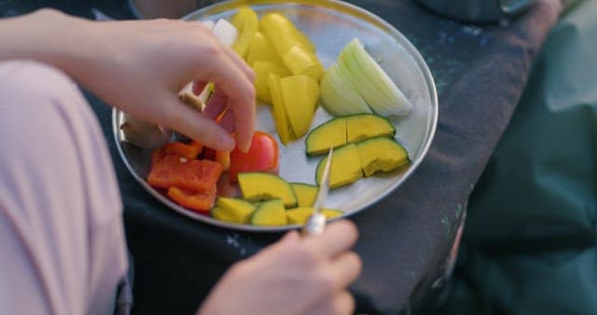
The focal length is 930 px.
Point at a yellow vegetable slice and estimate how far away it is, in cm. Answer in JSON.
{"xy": [280, 111], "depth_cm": 72.3}
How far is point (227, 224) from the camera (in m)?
0.642
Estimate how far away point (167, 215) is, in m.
0.669
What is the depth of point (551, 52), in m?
0.861
